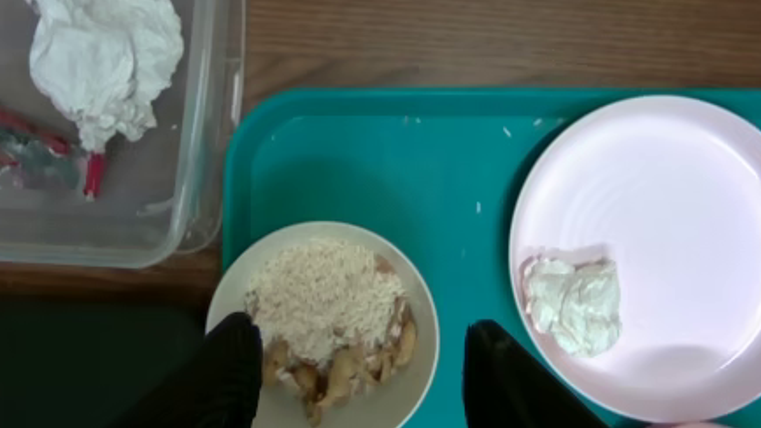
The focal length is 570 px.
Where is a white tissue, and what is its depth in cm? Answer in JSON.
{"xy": [107, 46], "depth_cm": 30.7}
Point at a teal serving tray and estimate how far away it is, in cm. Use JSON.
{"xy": [404, 164], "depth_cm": 34.6}
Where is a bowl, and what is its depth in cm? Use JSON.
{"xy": [356, 427], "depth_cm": 30.0}
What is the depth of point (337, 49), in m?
0.353
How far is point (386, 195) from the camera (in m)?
0.344
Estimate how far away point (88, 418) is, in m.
0.326
